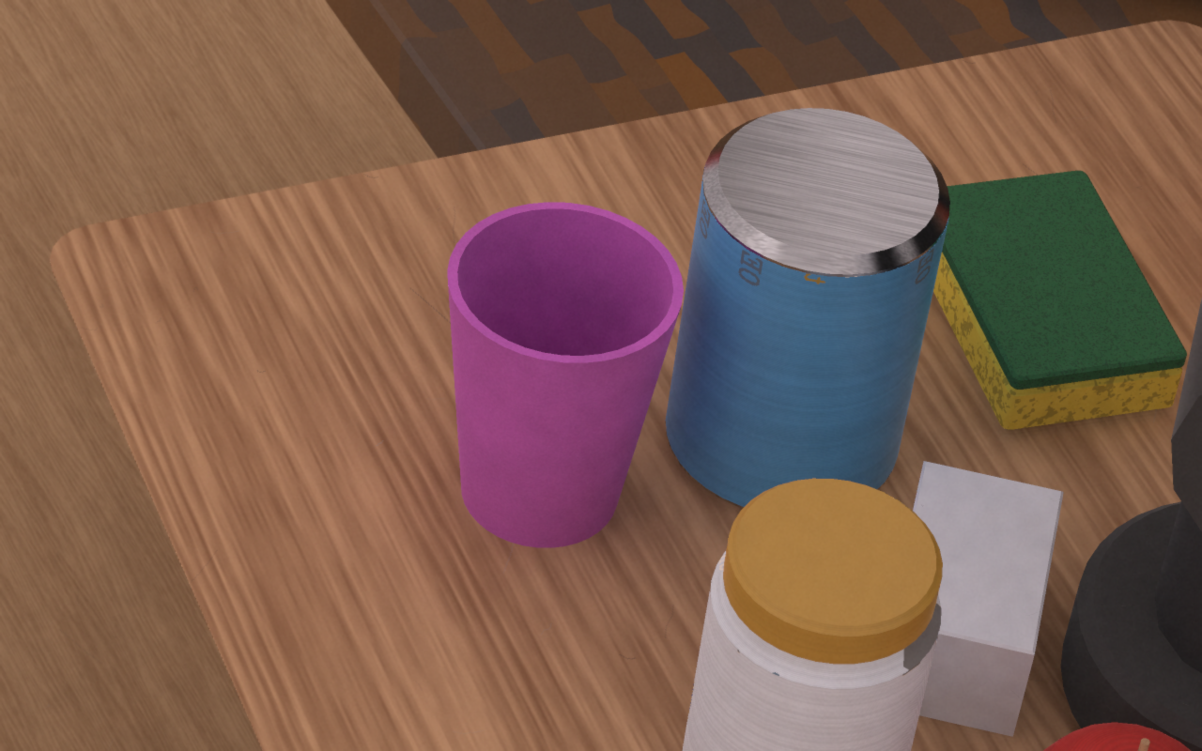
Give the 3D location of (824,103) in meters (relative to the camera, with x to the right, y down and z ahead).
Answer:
(0.078, -0.095, 1.332)

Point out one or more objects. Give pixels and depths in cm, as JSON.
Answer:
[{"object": "cup", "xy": [547, 407], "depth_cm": 111.3}, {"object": "jar", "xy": [818, 624], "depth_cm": 100.5}]

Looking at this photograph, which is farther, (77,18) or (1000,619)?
(77,18)

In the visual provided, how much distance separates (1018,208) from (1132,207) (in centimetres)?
6.3

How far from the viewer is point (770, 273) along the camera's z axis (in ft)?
3.656

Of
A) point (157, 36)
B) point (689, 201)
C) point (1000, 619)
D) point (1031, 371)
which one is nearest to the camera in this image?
point (1000, 619)

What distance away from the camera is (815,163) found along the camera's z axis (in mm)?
1137

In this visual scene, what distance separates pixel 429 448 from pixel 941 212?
0.180 meters

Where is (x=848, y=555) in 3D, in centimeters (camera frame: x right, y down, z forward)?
(6.6, 4.8, 102.3)

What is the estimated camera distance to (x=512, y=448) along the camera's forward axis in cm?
113.1

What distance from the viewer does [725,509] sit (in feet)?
3.887

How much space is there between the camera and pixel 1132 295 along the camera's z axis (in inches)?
48.72

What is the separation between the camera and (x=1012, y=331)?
1219 millimetres

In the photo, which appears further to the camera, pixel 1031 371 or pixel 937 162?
pixel 937 162

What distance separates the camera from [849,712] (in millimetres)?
1023

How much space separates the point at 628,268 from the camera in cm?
114.8

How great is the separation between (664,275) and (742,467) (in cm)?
7.2

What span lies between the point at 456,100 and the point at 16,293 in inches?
49.37
